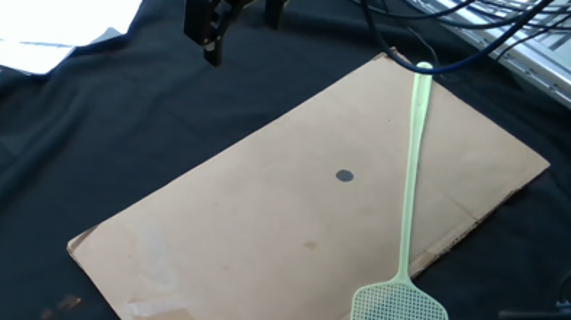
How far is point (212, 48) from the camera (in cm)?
70.6
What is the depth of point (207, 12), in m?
0.65
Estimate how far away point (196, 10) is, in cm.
65.6
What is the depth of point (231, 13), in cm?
67.3
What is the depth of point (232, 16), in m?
0.68
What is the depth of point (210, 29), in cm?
68.4
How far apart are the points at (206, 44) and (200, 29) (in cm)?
4.3
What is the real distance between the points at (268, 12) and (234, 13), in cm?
9.1
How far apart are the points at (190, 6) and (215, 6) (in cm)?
3.4
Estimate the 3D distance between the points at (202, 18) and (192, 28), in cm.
2.8
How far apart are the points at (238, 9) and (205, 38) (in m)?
0.04
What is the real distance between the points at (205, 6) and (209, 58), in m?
0.08
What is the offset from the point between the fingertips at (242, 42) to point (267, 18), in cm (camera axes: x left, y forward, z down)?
-2.8, 1.3, -3.1
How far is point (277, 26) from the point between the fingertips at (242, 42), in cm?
4.5
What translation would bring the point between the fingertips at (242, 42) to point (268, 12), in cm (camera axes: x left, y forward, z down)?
-3.0, 0.6, -3.5
